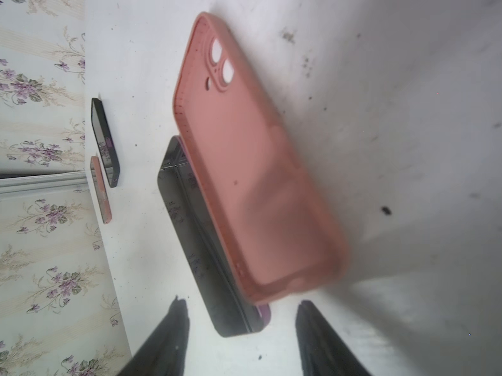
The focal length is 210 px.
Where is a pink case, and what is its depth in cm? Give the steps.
Position in the image: (279, 235)
Edge pixels: (186, 51), (305, 290)
Size in the image = sqrt((305 - 186)**2 + (290 - 51)**2) = 267 px
Physical size ~ 15.5 cm
Distance = focal length * physical size / size in the image = 210 * 15.5 / 267 = 12.2 cm
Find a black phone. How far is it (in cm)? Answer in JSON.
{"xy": [99, 121], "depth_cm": 38.3}
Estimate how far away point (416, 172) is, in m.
0.070
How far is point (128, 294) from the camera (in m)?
0.487
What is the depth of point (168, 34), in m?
0.176
